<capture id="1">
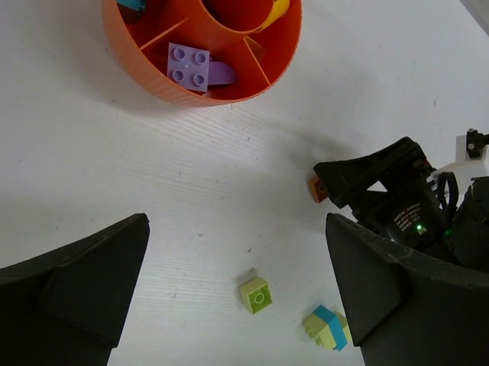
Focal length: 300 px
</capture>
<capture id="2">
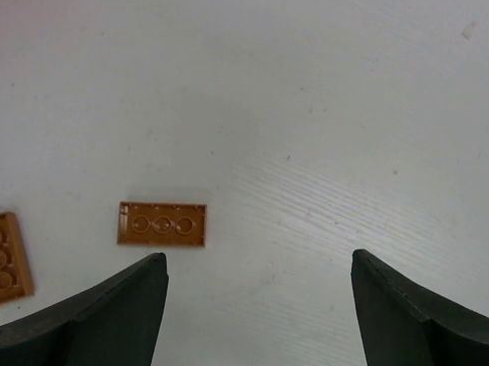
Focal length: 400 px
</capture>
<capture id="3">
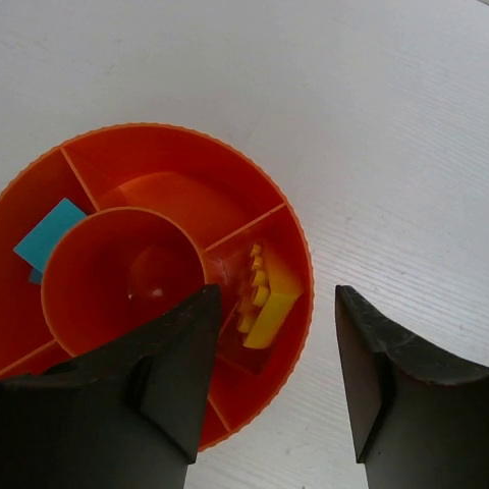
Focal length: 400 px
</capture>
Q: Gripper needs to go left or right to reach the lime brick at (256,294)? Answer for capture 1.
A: Right.
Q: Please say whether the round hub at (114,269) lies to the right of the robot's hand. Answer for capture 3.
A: No.
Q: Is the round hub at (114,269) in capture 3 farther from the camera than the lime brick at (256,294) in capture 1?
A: No.
